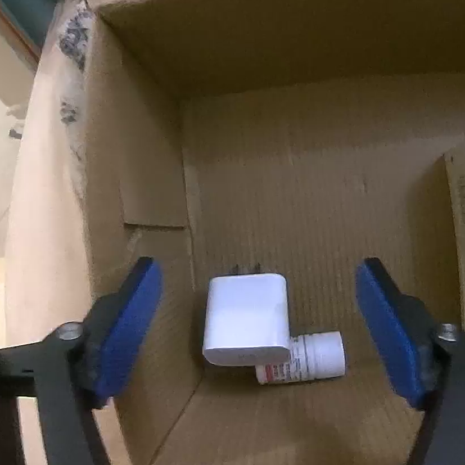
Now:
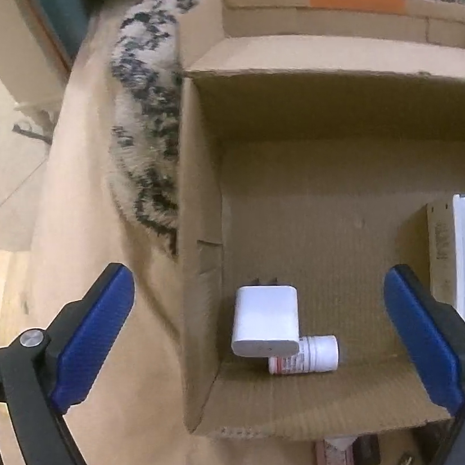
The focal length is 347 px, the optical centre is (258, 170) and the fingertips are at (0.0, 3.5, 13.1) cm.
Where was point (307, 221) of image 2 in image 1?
[294, 187]
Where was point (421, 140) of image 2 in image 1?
[429, 73]
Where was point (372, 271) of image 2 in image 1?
[382, 244]
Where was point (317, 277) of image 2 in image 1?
[313, 258]
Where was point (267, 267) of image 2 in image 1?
[249, 251]
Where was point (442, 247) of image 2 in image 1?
out of view
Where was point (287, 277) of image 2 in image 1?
[275, 261]
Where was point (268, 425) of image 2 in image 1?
[244, 462]
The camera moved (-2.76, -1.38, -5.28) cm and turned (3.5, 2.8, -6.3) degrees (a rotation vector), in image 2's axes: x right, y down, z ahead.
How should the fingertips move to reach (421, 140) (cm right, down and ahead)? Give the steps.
Match in image 1: (429, 73)
Lens distortion: too large to triangulate
Estimated depth ≈ 26.4 cm
Right of the camera ≈ 13.5 cm
Down from the camera ≈ -2.5 cm
Offset = (right, down, depth) - fingertips = (13.5, -2.5, 26.4) - (0.0, 3.5, 13.1) = (13.5, -6.0, 13.3) cm
Between the fingers? no
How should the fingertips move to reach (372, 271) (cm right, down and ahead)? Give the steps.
Match in image 1: (382, 244)
Lens distortion: too large to triangulate
Estimated depth ≈ 24.3 cm
Right of the camera ≈ 8.5 cm
Down from the camera ≈ 7.6 cm
Offset = (right, down, depth) - fingertips = (8.5, 7.6, 24.3) - (0.0, 3.5, 13.1) = (8.5, 4.1, 11.2) cm
Between the fingers? no
